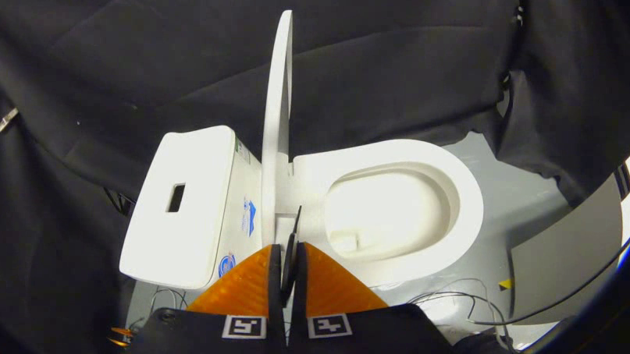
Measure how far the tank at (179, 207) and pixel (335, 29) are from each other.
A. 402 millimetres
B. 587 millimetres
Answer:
B. 587 millimetres
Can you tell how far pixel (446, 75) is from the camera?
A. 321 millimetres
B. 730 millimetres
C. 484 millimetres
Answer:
B. 730 millimetres
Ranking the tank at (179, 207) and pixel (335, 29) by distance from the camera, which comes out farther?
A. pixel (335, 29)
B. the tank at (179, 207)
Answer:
A. pixel (335, 29)
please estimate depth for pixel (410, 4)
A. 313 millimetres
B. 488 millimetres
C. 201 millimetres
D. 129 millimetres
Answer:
B. 488 millimetres
